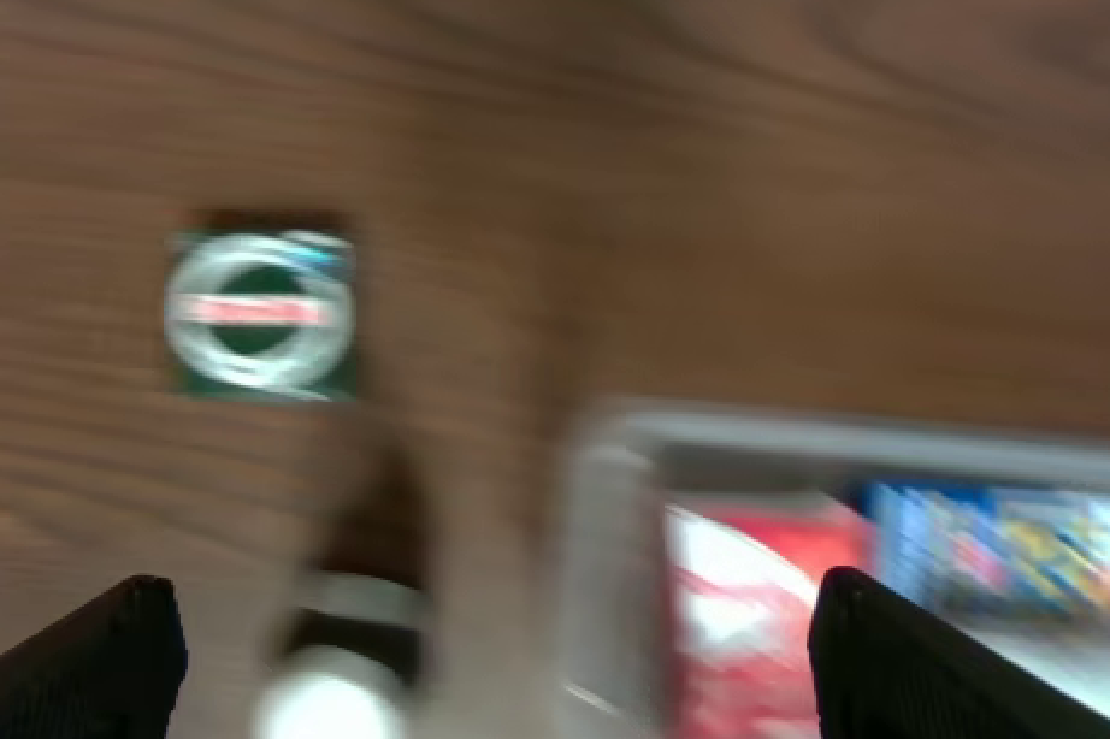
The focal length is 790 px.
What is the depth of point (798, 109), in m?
0.339
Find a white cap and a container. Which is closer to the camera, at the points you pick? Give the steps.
White cap: at (331, 708), depth ≈ 19.4 cm
Container: at (656, 446), depth ≈ 31.8 cm
Depths: 19.4 < 31.8
Closer: white cap
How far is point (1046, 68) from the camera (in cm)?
35.0
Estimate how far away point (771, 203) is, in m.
0.333
